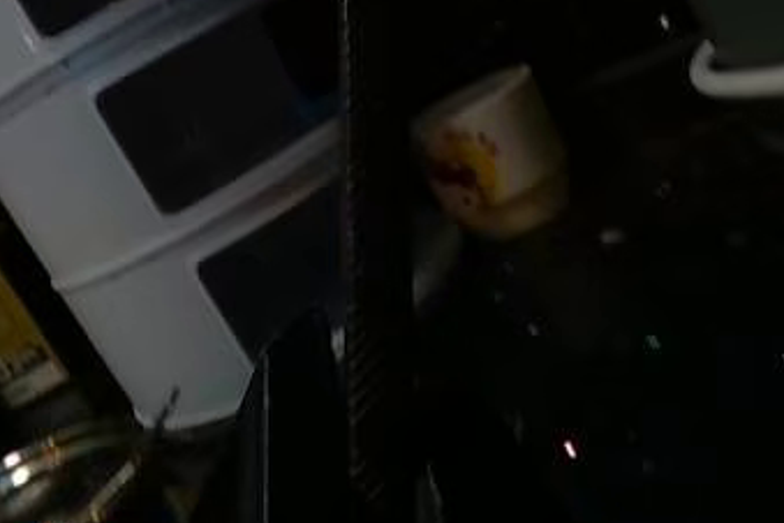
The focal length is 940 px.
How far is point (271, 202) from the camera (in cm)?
49.4
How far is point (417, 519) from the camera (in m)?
0.074
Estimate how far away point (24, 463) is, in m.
0.441
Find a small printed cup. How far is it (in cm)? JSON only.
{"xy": [496, 146], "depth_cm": 54.0}
